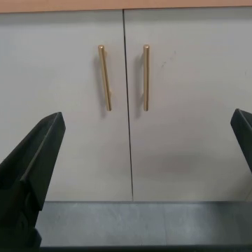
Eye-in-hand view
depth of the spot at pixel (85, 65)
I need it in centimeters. It's 44.6 centimeters away.
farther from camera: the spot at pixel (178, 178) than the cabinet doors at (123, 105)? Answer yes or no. Yes
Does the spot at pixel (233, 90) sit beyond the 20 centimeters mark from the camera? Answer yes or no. Yes
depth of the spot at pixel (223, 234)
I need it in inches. I'd say 29.5 inches.
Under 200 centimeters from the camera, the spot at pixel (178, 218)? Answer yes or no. Yes
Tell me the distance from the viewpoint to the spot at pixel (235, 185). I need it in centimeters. 68.9 centimeters, roughly.
